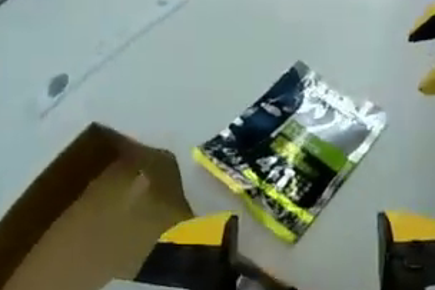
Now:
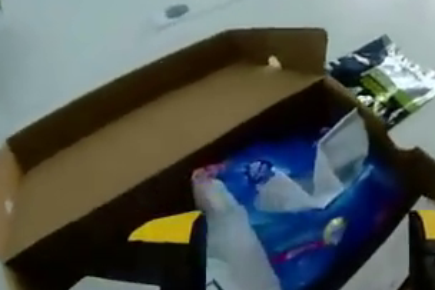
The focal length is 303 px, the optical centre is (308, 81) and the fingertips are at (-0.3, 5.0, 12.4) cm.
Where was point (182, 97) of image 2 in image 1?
[69, 224]
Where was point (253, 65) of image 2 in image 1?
[129, 172]
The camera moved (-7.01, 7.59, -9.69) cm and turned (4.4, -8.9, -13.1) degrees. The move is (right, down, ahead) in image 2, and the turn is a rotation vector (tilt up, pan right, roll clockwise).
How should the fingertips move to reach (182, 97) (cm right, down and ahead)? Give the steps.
In image 1: (69, 224)
Lens distortion: too large to triangulate
Depth ≈ 29.7 cm
Right of the camera ≈ -13.2 cm
Down from the camera ≈ 1.7 cm
Offset = (right, down, depth) - fingertips = (-13.2, 1.7, 29.7) - (-0.3, 5.0, 12.4) = (-12.9, -3.3, 17.3) cm
Between the fingers? no
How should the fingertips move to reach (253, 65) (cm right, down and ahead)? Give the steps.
In image 1: (129, 172)
Lens distortion: too large to triangulate
Depth ≈ 32.3 cm
Right of the camera = (x - centre x) × depth / focal length = (253 - 308) × 32.3 / 303 = -5.9 cm
Down from the camera = (y - centre y) × depth / focal length = (65 - 81) × 32.3 / 303 = -1.7 cm
Offset = (right, down, depth) - fingertips = (-5.9, -1.7, 32.3) - (-0.3, 5.0, 12.4) = (-5.6, -6.7, 19.9) cm
Between the fingers? no
